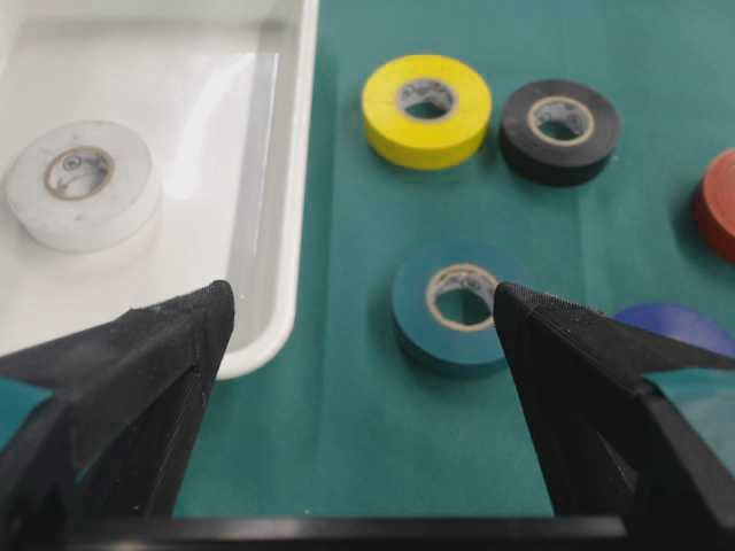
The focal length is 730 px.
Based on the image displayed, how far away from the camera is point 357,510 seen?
0.317 metres

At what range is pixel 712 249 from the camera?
1.273 ft

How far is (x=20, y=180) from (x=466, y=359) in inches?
9.84

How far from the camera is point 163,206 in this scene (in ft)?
1.318

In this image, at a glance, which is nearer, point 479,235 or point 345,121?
point 479,235

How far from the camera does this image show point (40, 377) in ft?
0.329

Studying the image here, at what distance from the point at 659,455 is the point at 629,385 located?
0.011 m

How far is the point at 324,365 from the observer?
35.3cm

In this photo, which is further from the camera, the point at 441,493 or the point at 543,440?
the point at 441,493

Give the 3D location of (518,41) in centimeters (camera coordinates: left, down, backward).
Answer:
(-10.5, -14.8, -47.3)

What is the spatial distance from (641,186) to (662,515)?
1.150 ft

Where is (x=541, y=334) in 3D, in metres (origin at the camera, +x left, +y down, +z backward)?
(-0.034, 0.012, -0.134)

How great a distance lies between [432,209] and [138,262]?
0.525 feet

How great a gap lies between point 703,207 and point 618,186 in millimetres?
46

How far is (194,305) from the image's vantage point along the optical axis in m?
0.140

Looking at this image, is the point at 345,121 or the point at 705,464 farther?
the point at 345,121

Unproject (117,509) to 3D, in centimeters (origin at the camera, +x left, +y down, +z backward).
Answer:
(4.0, 4.0, -12.3)

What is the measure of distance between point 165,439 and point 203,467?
0.206 meters

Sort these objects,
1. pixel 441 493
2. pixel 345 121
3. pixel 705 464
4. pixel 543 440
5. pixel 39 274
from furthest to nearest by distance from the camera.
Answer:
pixel 345 121 > pixel 39 274 > pixel 441 493 > pixel 543 440 > pixel 705 464

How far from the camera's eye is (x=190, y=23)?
480 millimetres

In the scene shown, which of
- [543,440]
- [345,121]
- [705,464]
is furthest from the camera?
[345,121]

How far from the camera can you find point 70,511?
0.091 m

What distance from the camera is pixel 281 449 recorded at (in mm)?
332
